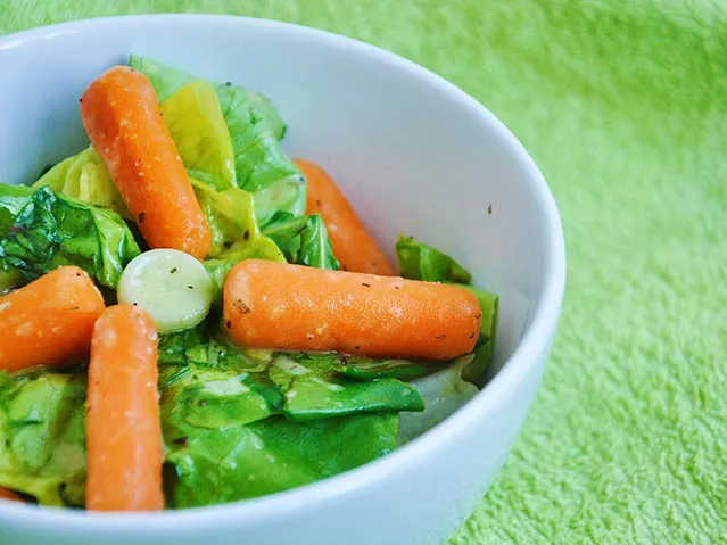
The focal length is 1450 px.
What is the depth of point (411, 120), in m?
0.324
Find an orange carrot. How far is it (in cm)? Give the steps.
Pixel: (348, 312)
Endpoints: (225, 300), (480, 325)
Size in the image = √((480 - 225)² + (325 - 300)²) = 256 px
Real size ≈ 5.0 cm
Distance from the camera = focal length × real size / size in the image = 1450 × 5.0 / 256 = 28.3 cm
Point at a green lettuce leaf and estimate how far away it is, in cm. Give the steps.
Pixel: (291, 377)
Endpoints: (159, 343), (421, 409)
Size in the image = √((421 - 159)² + (409 - 343)²) = 270 px
Real size ≈ 5.0 cm
Distance from the camera = focal length × real size / size in the image = 1450 × 5.0 / 270 = 26.9 cm
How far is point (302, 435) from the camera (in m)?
0.259
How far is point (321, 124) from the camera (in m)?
0.336
